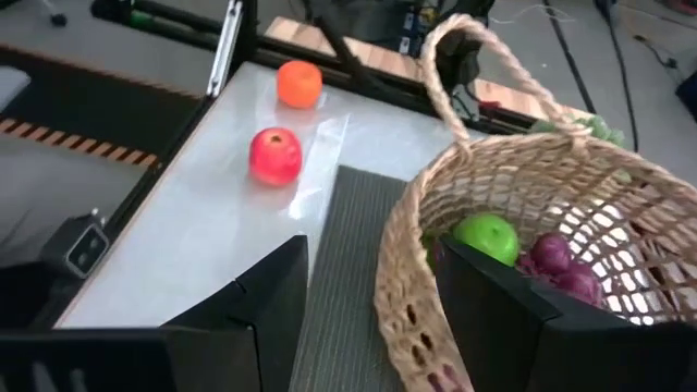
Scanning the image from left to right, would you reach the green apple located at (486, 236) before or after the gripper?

after

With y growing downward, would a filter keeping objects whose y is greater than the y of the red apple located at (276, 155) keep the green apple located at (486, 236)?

yes

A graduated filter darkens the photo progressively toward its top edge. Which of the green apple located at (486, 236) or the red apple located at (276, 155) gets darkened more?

the red apple

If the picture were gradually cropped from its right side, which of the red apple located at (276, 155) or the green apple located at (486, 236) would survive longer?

the red apple

